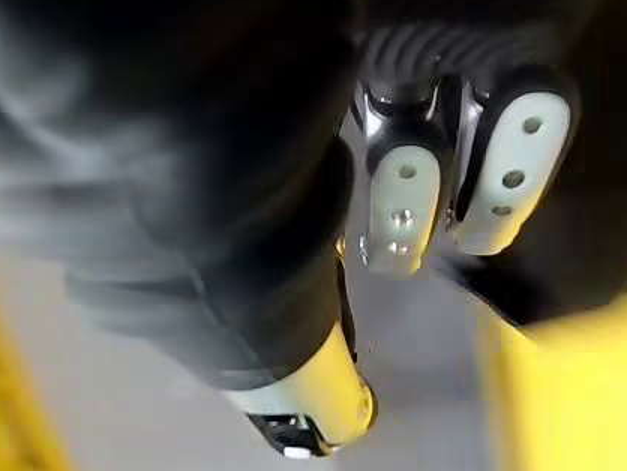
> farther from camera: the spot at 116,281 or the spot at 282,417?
the spot at 282,417
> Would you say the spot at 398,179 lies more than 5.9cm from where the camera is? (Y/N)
Y
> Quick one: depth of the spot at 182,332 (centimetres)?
around 8.2cm
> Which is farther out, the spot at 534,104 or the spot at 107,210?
the spot at 534,104
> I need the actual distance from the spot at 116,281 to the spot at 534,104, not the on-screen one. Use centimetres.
around 7.9cm
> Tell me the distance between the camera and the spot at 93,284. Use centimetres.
around 7.4cm
